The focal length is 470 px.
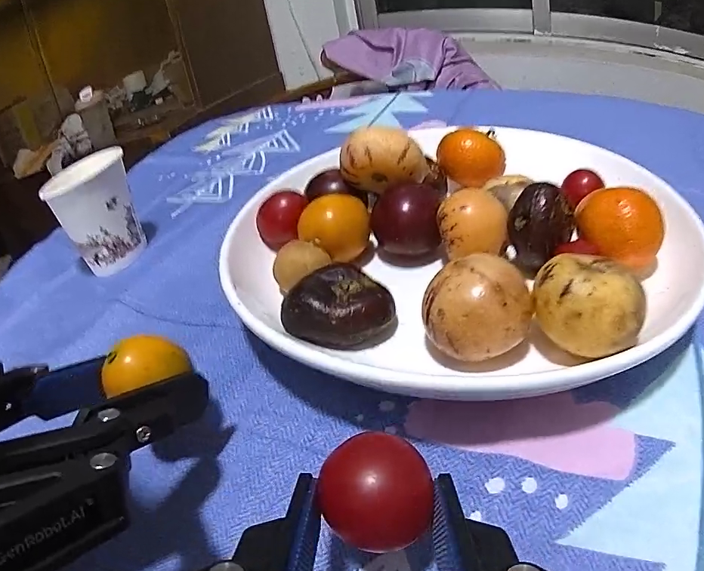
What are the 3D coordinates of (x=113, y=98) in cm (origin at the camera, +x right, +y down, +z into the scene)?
(-91.8, -76.7, 154.6)

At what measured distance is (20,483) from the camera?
7.8 centimetres

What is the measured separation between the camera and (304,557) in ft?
0.285

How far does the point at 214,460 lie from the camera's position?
175mm

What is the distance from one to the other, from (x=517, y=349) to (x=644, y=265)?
0.090 meters

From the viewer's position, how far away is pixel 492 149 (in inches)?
11.10

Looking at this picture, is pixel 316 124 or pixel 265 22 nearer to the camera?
pixel 316 124

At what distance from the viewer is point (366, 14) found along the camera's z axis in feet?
4.378

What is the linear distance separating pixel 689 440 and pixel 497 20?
1.413 m

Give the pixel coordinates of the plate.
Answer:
(450, 376)

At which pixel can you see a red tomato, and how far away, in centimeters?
(375, 489), 10.4 centimeters

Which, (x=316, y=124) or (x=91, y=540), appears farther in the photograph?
(x=316, y=124)

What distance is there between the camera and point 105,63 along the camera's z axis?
4.830 feet

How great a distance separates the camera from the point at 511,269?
0.549ft

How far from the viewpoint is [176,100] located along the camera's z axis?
4.058 ft

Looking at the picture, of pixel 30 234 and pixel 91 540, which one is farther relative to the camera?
pixel 30 234

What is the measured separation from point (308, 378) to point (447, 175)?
0.168m

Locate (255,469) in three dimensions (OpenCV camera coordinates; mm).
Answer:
(-38, 70, 168)

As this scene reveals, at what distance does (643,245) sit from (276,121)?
478mm
